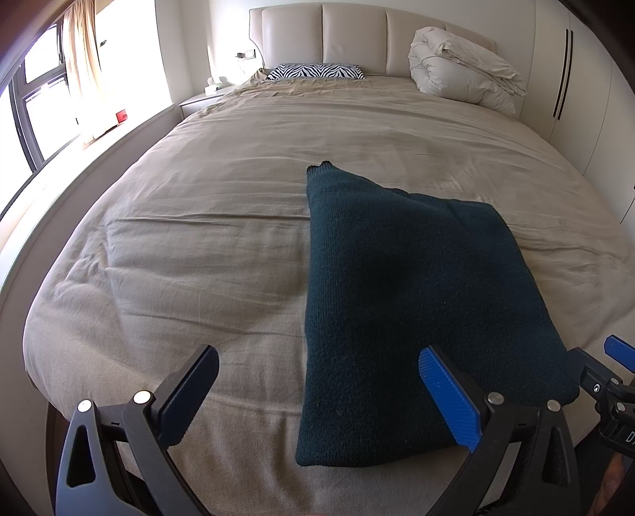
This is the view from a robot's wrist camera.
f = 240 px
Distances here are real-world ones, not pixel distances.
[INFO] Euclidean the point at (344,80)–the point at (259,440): 60.2 inches
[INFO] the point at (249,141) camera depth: 17.7 inches
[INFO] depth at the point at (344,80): 41.6 inches
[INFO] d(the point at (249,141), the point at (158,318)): 15.8 inches
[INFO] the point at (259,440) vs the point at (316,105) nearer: the point at (259,440)
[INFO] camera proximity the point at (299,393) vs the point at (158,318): the point at (299,393)
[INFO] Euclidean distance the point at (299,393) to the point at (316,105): 30.6 inches
